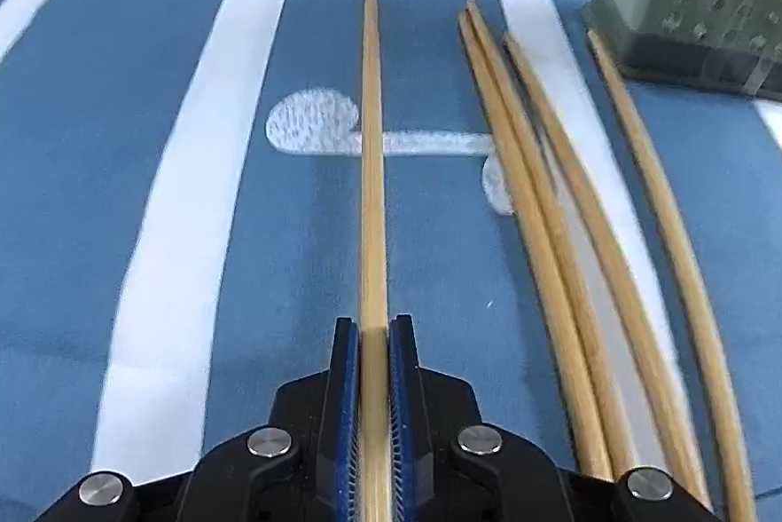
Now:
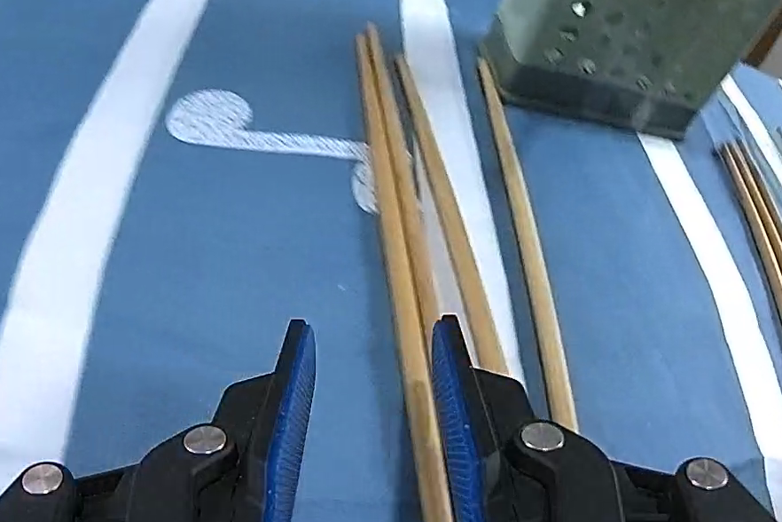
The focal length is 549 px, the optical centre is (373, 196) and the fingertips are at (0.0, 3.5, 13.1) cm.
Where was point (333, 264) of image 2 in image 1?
[475, 279]
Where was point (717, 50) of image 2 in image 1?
out of view
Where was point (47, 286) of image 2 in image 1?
[152, 329]
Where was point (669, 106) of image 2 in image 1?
out of view
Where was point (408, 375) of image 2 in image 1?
[570, 393]
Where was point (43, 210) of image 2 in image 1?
[138, 242]
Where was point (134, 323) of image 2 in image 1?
[255, 366]
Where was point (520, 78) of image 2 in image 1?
[635, 49]
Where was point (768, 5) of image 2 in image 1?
out of view
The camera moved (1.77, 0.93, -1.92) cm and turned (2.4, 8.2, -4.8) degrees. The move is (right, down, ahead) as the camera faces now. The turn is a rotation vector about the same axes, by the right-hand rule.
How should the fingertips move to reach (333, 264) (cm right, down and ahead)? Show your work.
Match in image 1: (475, 279)
Lens distortion: small
Corrected for the turn = (475, 279) rotated by (-2.4, -8.2, 4.8) degrees = (388, 306)
Disparity in x = 388 - 333 = 55 px
Pixels from centre = 388 - 373 = 15 px
Depth = (focal length * move right - pixels from centre * move ahead) / disparity = (549 * 1.77 - 15 * (-1.92)) / 55 = (971.73 - (-28.8)) / 55 = 1000.53 / 55 = 18.2 cm
Right of the camera = (x - centre x) * depth / focal length = (333 - 373) * 18.2 / 549 = -1.3 cm
Down from the camera = (y - centre y) * depth / focal length = (264 - 196) * 18.2 / 549 = 2.3 cm
From the fingertips = (right, down, depth) - fingertips = (-1.3, 2.3, 18.2) - (0.0, 3.5, 13.1) = (-1.3, -1.2, 5.1) cm
Between the fingers? no
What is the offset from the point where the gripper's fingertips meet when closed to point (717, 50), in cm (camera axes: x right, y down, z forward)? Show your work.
Match in image 1: out of view, so can't triangulate
Estimated depth: about 23.3 cm
Right of the camera: about 17.6 cm
Down from the camera: about -7.5 cm
From the fingertips = (right, down, depth) - fingertips = (17.6, -7.5, 23.3) - (0.0, 3.5, 13.1) = (17.6, -11.0, 10.2) cm
Between the fingers? no
